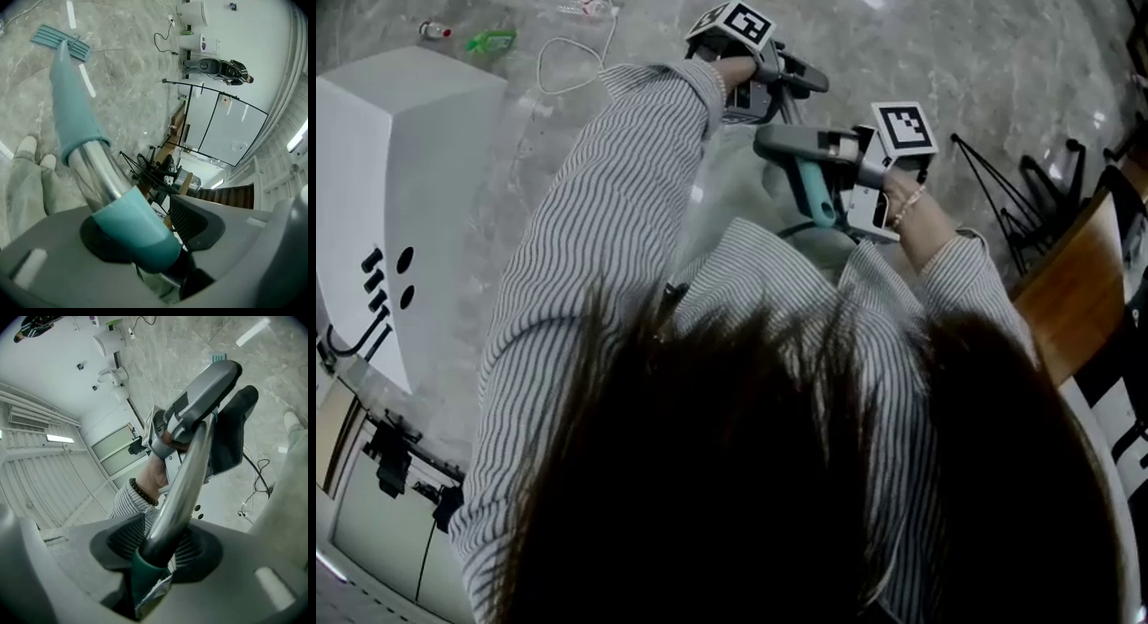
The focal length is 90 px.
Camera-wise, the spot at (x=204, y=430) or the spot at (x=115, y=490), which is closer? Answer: the spot at (x=204, y=430)
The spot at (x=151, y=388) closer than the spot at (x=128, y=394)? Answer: yes
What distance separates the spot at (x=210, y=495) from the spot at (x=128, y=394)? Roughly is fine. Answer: ~14 feet
